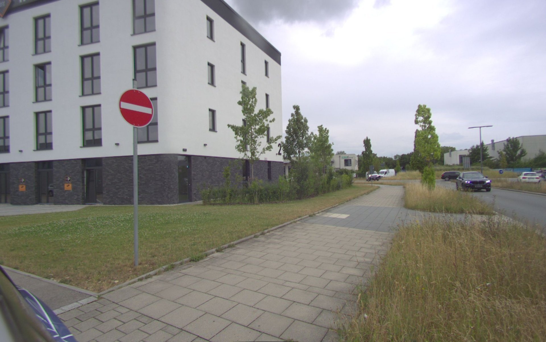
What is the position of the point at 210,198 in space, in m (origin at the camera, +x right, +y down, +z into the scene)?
(-3.05, 1.44, 14.78)

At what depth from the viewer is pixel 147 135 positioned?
55.6ft

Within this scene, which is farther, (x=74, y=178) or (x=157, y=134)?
(x=74, y=178)

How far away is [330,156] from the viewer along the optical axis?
28612 millimetres

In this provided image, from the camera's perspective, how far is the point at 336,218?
9379 mm

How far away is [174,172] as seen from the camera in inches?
651

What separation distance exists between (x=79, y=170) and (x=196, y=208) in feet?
31.8

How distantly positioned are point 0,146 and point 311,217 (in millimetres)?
23901

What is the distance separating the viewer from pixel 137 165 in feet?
55.3

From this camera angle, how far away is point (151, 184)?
1654 centimetres

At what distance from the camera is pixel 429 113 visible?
18.7m

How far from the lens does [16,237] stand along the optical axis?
768cm

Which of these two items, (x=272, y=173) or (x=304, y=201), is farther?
(x=272, y=173)

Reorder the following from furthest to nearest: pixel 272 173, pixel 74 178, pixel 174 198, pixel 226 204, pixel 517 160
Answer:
pixel 517 160 > pixel 272 173 > pixel 74 178 > pixel 174 198 > pixel 226 204

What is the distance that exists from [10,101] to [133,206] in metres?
12.9

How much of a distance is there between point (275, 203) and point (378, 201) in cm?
605

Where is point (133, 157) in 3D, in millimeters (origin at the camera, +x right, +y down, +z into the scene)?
(-8056, -720, 16941)

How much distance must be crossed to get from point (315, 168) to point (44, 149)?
1847 cm

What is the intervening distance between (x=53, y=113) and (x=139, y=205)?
8932 mm

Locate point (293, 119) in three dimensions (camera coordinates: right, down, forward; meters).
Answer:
(1.88, -3.73, 21.51)

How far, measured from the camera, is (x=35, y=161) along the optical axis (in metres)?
19.2

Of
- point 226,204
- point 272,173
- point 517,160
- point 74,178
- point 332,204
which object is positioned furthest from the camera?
point 517,160

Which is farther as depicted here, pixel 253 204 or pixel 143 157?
pixel 143 157
